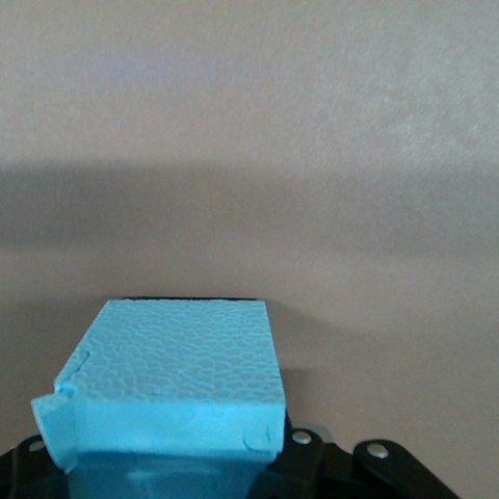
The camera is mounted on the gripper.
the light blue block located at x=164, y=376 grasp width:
0.058 metres
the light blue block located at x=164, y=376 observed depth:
0.104 metres
